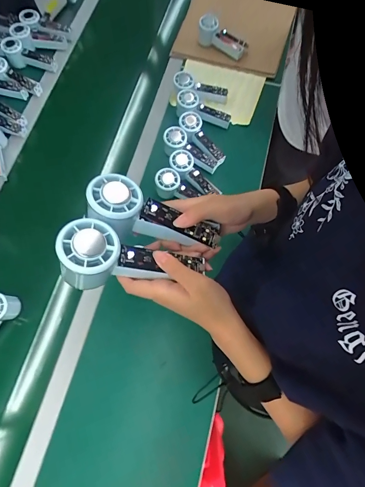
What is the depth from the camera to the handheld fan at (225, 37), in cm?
91.6
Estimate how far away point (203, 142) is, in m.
0.748
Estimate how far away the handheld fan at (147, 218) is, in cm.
33.2
